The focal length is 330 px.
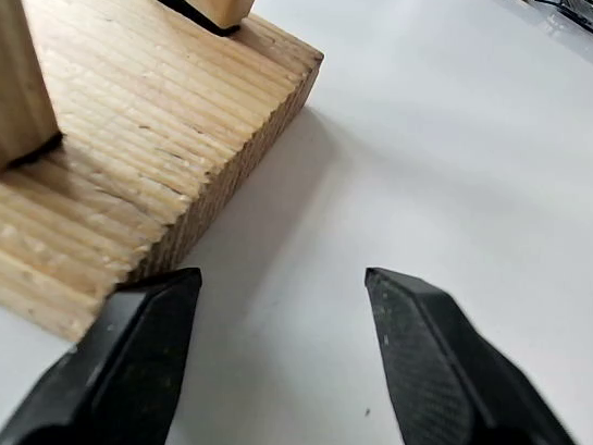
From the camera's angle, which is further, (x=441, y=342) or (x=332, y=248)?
(x=332, y=248)

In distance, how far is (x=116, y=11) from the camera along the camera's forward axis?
13.9cm

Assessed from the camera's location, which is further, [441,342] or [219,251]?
[219,251]

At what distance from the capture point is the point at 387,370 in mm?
82

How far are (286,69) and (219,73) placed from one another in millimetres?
32

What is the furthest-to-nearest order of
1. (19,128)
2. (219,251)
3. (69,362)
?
(219,251), (19,128), (69,362)

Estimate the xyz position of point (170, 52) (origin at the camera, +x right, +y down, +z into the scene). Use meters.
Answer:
(-0.048, -0.064, 0.133)

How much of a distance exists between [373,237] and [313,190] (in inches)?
1.26

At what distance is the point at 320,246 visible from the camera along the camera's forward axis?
0.125 m

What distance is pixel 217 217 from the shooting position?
0.386 ft

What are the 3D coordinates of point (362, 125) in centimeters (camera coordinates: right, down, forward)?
(3.6, -5.2, 18.6)

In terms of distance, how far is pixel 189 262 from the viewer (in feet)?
0.339

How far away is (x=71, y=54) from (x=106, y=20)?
28mm

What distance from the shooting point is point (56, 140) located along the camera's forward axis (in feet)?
0.298

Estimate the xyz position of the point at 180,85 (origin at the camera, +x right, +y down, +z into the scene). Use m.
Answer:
(-0.041, -0.048, 0.122)

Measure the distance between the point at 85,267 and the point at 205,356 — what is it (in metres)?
0.038

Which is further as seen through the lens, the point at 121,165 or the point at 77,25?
the point at 77,25

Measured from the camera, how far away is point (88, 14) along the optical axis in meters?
0.132

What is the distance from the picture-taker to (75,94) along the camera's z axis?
0.342ft

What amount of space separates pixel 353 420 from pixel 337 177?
0.100m

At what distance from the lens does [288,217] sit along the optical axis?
0.129 metres

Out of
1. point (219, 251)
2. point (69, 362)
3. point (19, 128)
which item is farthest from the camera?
point (219, 251)

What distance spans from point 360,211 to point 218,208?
0.203 feet
